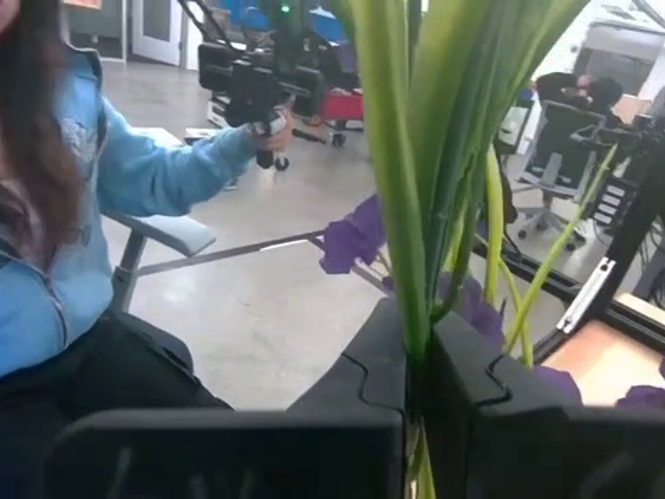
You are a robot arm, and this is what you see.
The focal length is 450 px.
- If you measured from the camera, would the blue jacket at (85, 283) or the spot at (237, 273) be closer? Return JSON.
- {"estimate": "blue jacket at (85, 283)"}
